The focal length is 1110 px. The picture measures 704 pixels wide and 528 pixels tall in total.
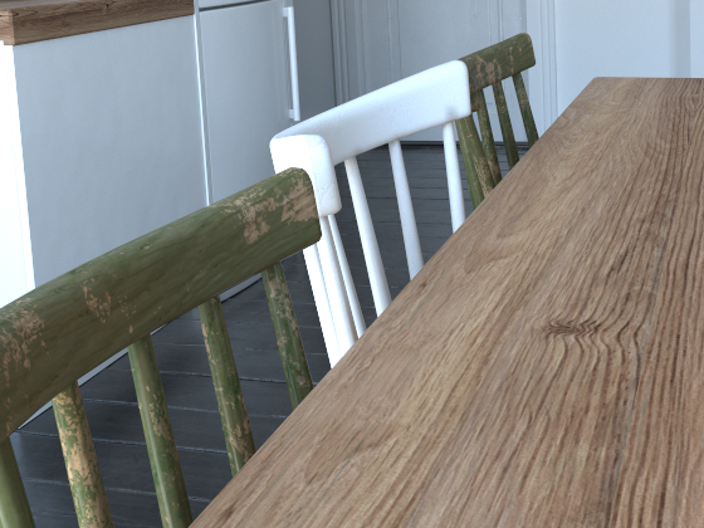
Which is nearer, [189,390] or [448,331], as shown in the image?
[448,331]

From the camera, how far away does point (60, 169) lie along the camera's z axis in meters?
2.37

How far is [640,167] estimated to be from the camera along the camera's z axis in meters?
1.21

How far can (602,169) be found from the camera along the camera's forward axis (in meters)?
1.21

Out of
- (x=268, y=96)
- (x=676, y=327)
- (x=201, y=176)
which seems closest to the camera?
(x=676, y=327)

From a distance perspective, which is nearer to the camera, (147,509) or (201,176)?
(147,509)

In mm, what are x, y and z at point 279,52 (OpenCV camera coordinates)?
(-226, -654, 3391)

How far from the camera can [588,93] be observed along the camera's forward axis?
1731 millimetres

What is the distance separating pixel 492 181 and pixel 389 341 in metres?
0.60

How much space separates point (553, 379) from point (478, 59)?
0.91 m

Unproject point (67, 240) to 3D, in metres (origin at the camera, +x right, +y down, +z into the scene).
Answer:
(-0.61, -0.05, 2.41)

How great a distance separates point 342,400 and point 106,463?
1.69 m

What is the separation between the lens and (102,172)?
2.52m

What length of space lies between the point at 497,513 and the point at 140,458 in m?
1.81

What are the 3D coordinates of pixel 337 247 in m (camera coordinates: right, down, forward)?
(-0.01, -0.02, 1.05)

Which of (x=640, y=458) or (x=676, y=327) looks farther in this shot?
(x=676, y=327)

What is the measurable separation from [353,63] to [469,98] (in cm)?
399

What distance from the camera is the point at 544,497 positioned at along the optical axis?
1.78 feet

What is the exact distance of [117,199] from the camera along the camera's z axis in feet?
8.49

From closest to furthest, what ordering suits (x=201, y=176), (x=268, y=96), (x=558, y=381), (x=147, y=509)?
(x=558, y=381), (x=147, y=509), (x=201, y=176), (x=268, y=96)

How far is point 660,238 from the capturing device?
94 centimetres

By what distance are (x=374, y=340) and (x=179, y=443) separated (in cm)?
163

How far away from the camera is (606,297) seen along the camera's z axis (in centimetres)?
81
